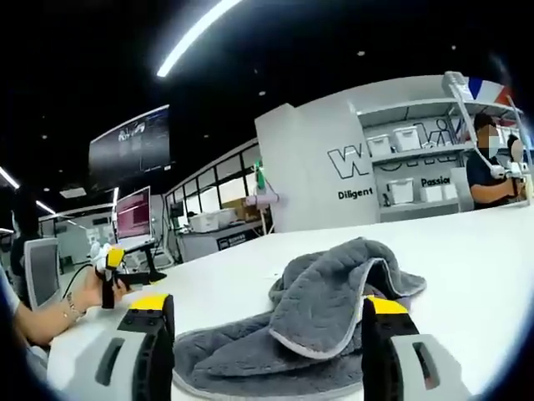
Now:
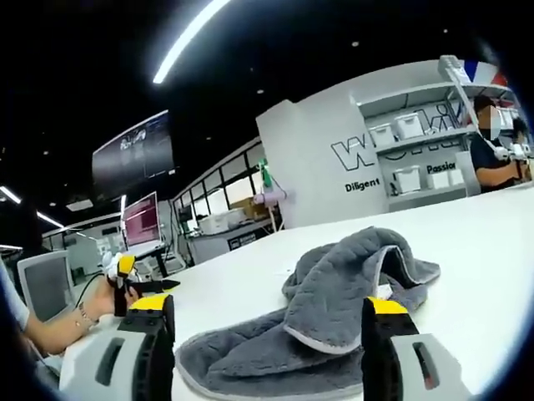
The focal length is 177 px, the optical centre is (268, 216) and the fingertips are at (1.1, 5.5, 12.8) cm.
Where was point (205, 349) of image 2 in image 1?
[192, 348]
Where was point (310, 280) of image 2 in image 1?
[297, 287]
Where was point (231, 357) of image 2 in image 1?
[216, 357]
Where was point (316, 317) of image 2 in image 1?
[301, 323]
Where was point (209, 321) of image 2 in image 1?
[197, 319]
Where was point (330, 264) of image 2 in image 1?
[318, 273]
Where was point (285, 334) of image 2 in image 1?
[270, 338]
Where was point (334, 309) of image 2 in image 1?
[318, 316]
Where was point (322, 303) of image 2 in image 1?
[307, 310]
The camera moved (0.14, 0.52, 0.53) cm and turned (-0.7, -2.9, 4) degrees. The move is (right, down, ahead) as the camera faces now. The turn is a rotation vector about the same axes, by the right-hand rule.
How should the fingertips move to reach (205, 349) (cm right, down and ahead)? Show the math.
Same point in image 1: (192, 348)
Lens distortion: too large to triangulate
Depth by eye ≈ 14.8 cm
Right of the camera ≈ -7.1 cm
Down from the camera ≈ 15.0 cm
Offset = (right, down, depth) − fingertips = (-7.1, 15.0, 14.8) − (1.1, 5.5, 12.8) = (-8.2, 9.5, 2.0) cm
Would closing now pinch that exact spot? no
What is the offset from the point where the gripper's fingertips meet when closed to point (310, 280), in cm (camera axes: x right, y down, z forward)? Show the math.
Same point in image 1: (297, 287)
Lens distortion: small
With the camera's turn undone = (297, 287) rotated by (0.7, 2.9, -4) degrees = (311, 283)
Shift in y = 283 − 280 = 3 px, too small to triangulate
Depth by eye ≈ 18.1 cm
Right of the camera ≈ 4.6 cm
Down from the camera ≈ 7.0 cm
Offset = (right, down, depth) − fingertips = (4.6, 7.0, 18.1) − (1.1, 5.5, 12.8) = (3.5, 1.5, 5.3) cm
Would closing now pinch that exact spot? no
